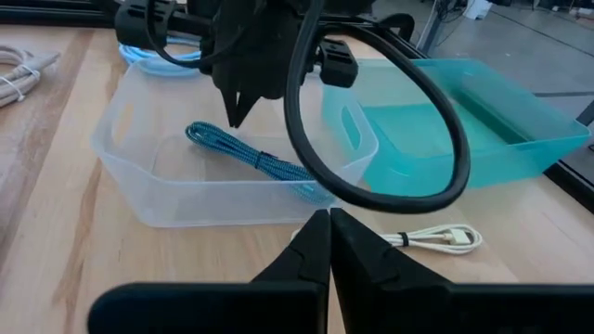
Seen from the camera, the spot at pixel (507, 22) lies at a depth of 4329 mm.
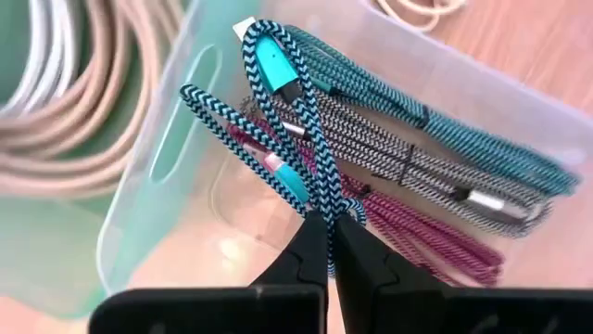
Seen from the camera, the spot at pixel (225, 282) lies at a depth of 188 mm.
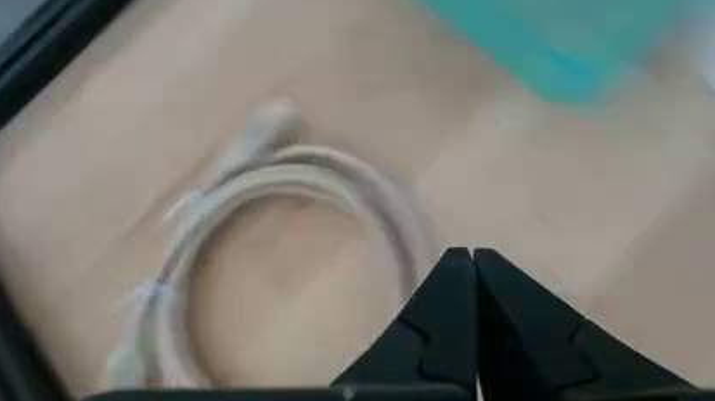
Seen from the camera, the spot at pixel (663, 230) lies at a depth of 233 mm.
